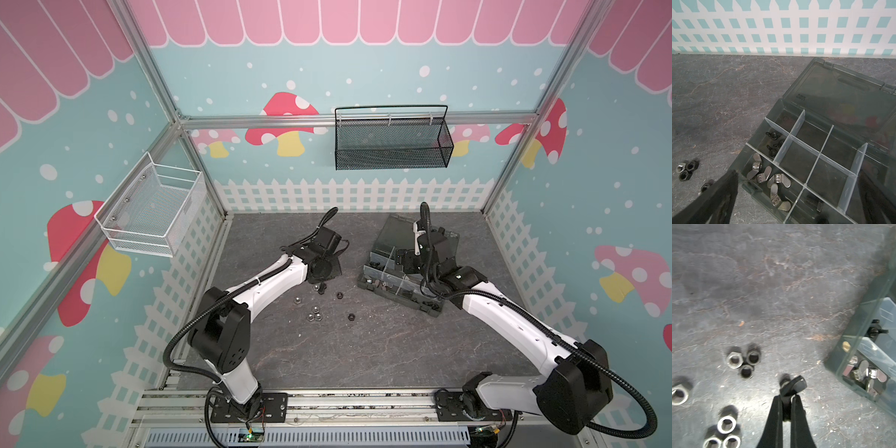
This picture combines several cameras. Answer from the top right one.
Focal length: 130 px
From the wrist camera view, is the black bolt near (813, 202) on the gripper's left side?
No
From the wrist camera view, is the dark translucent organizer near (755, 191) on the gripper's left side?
Yes
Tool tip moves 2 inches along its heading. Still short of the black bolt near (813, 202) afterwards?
Yes
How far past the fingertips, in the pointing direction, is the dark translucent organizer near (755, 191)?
Around 3 inches
